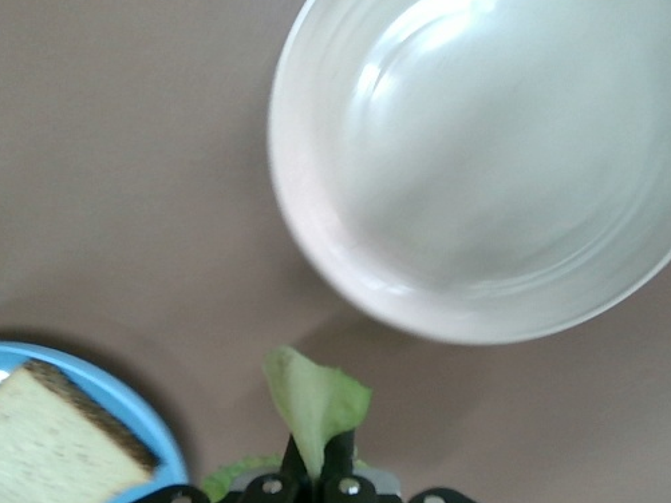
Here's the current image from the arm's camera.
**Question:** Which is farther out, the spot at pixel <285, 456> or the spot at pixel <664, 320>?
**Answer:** The spot at pixel <664, 320>.

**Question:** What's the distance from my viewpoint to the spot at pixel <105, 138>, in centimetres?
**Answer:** 27 cm.

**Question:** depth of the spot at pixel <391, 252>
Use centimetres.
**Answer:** 26 cm.

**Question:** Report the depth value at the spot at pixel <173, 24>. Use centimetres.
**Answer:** 24 cm.

